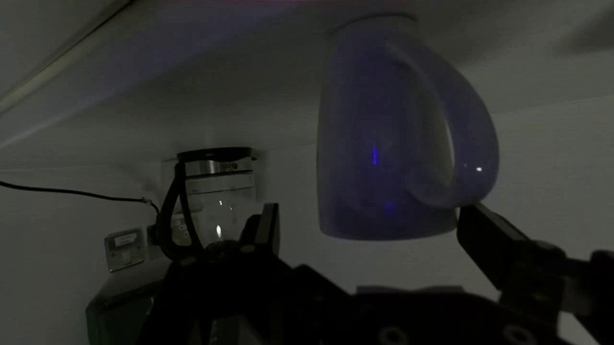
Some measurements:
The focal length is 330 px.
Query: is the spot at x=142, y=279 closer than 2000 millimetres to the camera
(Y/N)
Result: Y
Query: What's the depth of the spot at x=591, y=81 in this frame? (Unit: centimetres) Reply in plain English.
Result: In this image, the depth of the spot at x=591, y=81 is roughly 36.1 centimetres.
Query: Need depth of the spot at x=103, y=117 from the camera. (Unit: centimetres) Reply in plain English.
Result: The spot at x=103, y=117 appears at a camera distance of 30.1 centimetres.
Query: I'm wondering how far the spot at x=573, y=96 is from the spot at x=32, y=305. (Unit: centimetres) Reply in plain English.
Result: Measured point to point, the spot at x=32, y=305 and the spot at x=573, y=96 are 98.4 centimetres apart.
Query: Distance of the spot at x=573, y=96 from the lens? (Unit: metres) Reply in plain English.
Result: The range from the camera to the spot at x=573, y=96 is 0.446 metres.
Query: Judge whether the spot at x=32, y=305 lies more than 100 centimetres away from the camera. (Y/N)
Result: N
